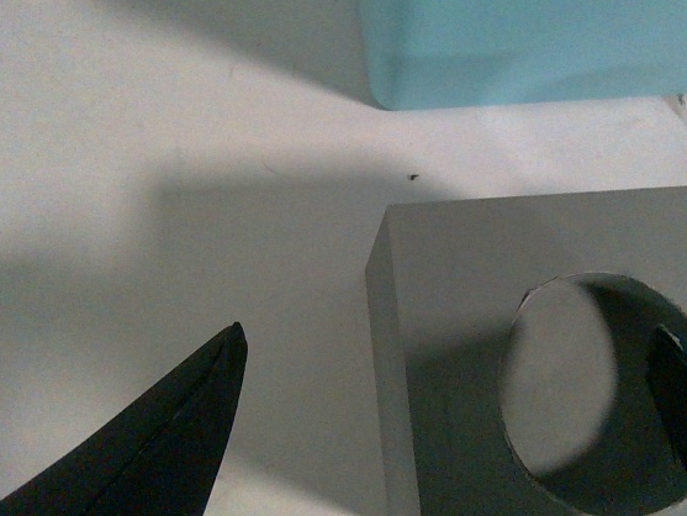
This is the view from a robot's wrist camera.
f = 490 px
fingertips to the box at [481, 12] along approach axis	7.4 cm
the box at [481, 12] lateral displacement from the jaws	1.7 cm right
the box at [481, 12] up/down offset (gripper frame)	5.2 cm up
